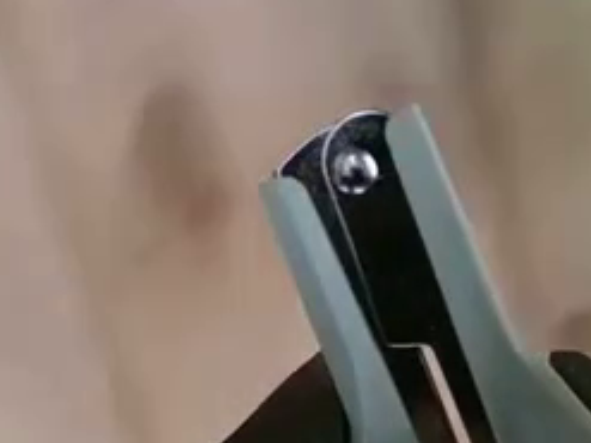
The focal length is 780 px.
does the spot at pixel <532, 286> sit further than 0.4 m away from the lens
no
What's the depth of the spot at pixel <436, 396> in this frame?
roughly 0.09 m
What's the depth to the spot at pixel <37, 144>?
roughly 0.19 m
